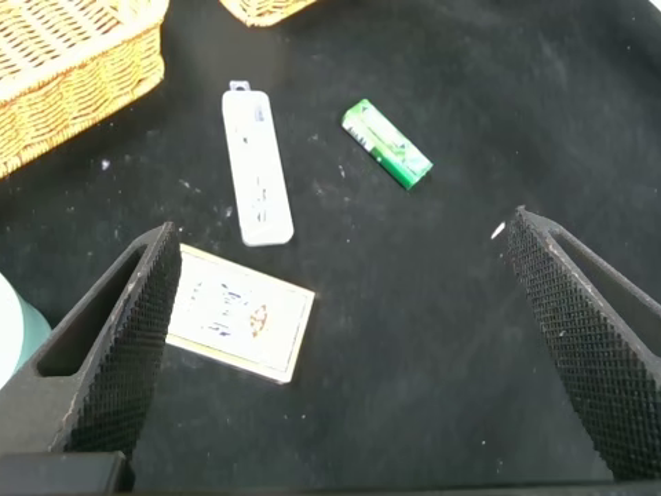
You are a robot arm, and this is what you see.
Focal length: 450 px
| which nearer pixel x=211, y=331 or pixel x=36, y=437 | Pixel x=36, y=437. |
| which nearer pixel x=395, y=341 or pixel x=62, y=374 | Pixel x=62, y=374. |
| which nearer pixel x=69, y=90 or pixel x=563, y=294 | Pixel x=563, y=294. |
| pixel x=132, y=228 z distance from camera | 29.1 centimetres. |
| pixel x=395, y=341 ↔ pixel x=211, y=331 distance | 13.5 centimetres. |
